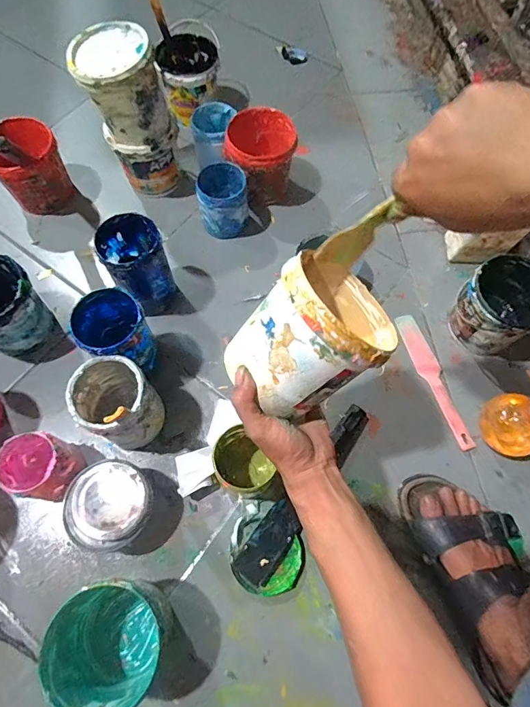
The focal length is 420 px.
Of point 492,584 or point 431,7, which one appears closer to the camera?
point 492,584

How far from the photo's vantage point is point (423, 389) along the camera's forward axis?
67.5 cm

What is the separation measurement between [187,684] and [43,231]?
0.78m

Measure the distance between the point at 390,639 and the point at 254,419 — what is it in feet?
0.66

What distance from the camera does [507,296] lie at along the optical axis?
0.70 m

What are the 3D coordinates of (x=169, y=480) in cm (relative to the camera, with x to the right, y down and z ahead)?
(-14.3, 19.0, 61.8)

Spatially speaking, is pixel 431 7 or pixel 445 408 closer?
pixel 445 408

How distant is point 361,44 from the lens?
1.01m

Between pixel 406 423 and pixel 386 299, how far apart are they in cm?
23.0

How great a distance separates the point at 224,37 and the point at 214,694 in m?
1.28

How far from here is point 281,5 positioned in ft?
3.63

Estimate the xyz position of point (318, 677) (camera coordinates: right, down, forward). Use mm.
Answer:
(68, 407, 520)

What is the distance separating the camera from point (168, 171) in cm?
80.6

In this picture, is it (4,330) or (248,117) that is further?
(248,117)

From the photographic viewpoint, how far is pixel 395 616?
0.33 meters

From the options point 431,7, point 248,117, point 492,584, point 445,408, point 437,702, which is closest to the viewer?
point 437,702

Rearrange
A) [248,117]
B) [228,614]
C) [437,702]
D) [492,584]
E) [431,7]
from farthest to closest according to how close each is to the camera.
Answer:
1. [431,7]
2. [248,117]
3. [228,614]
4. [492,584]
5. [437,702]

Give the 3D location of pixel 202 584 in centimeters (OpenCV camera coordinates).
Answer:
(-8.5, 31.6, 56.6)

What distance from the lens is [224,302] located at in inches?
29.41

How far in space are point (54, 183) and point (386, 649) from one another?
84.3 cm

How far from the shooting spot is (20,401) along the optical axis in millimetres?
663

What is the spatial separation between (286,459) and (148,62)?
60.3 cm

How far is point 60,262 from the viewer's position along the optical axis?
75.9cm
